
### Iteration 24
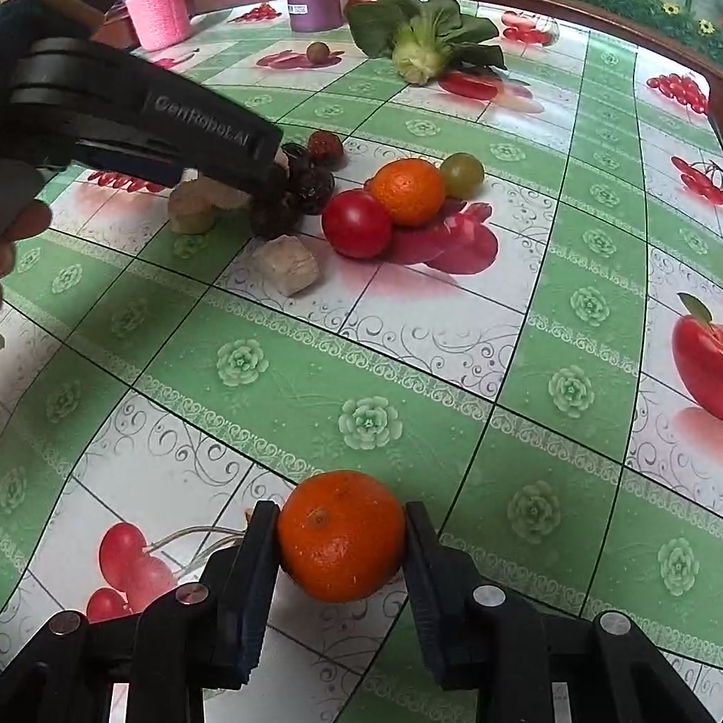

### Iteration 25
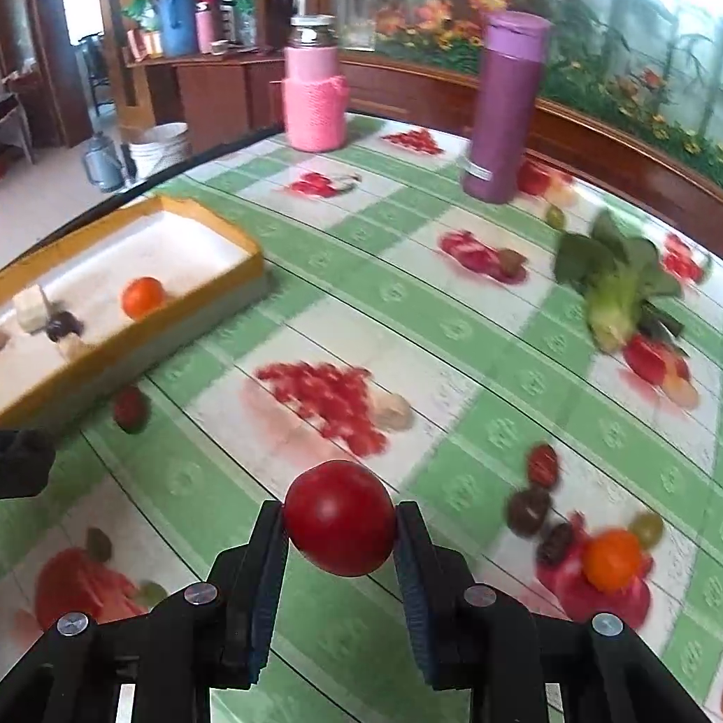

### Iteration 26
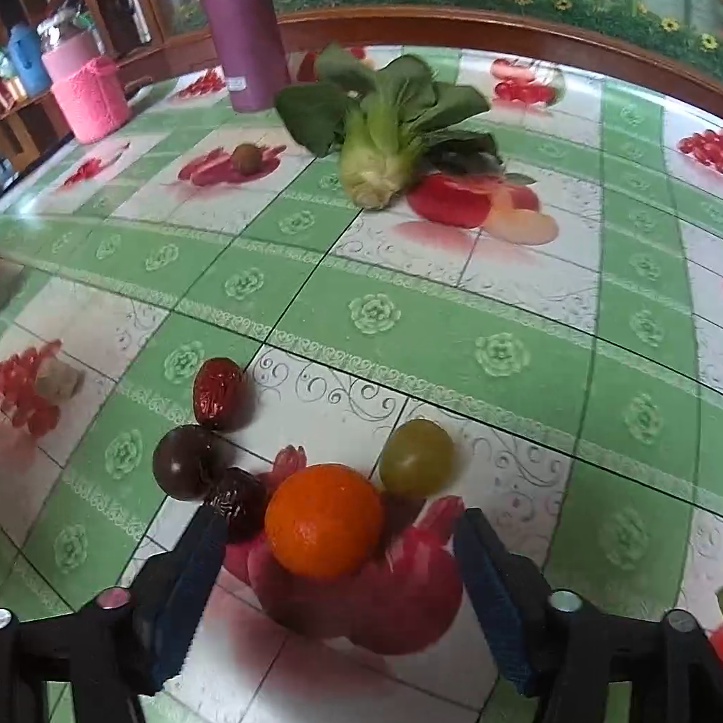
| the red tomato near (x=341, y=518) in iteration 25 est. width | 29 millimetres |
